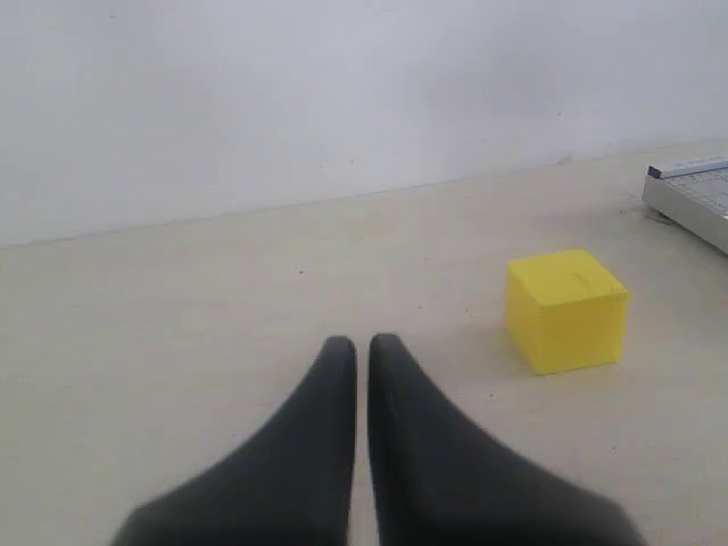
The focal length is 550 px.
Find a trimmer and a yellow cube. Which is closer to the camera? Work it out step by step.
Trimmer: pixel (694, 199), depth ~ 51.7 cm
Yellow cube: pixel (565, 311), depth ~ 36.5 cm
Comparison: 36.5 < 51.7
Closer: yellow cube
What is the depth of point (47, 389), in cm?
42.6
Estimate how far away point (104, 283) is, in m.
0.560
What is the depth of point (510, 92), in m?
0.659
